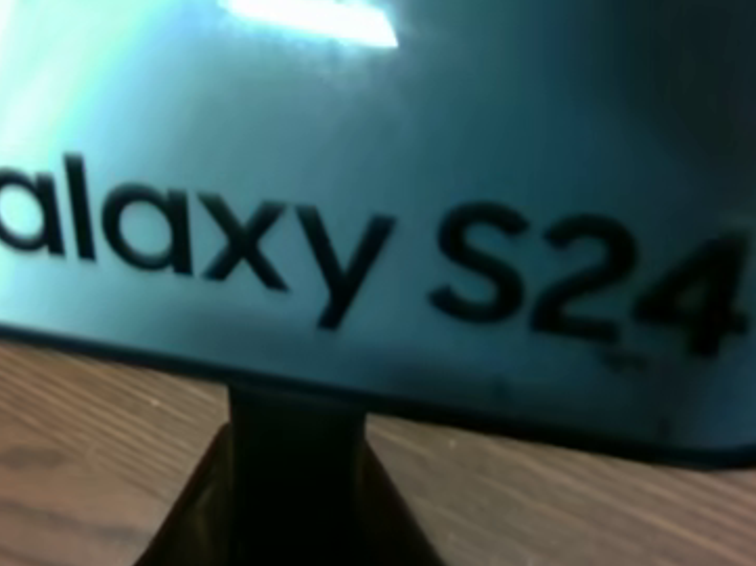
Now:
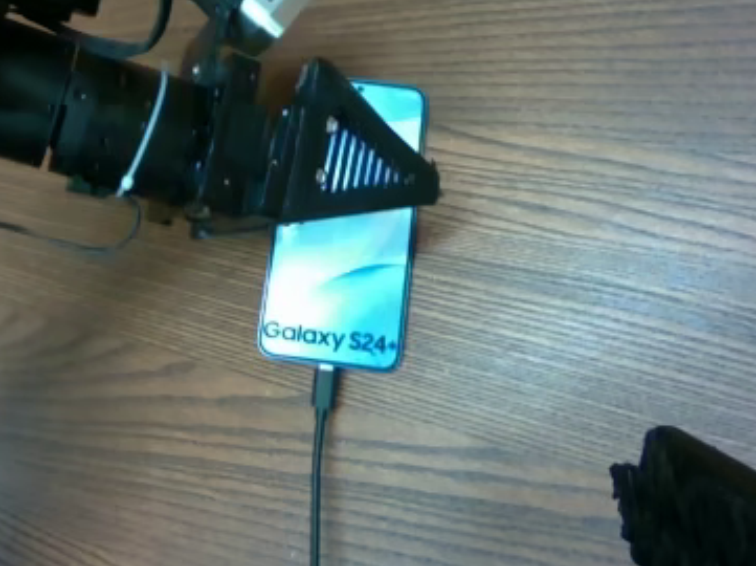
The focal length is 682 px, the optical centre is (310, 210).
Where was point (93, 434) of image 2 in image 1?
out of view
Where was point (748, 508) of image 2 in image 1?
on the gripper
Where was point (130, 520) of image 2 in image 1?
out of view
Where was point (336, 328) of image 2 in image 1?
hidden
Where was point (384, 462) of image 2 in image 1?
out of view
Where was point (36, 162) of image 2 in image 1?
moved
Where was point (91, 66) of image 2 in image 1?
out of view
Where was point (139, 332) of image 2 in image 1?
out of view
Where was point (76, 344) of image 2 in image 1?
out of view
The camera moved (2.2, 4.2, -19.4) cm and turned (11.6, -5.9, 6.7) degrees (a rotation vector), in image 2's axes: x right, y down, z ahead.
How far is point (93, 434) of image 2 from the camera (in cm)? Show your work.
Same point in image 1: out of view, so can't triangulate
Estimated depth ~ 41.6 cm
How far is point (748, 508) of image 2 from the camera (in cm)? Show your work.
Same point in image 1: it moves with the camera, so can't triangulate
Estimated depth ~ 7.2 cm
